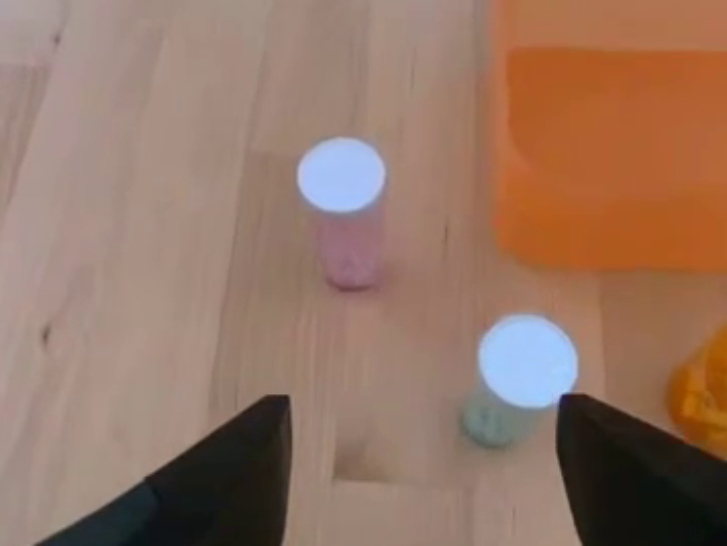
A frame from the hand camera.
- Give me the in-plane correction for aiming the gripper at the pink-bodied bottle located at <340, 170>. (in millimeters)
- 21 mm to the left and 28 mm up
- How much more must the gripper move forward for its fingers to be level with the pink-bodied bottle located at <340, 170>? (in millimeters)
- around 105 mm
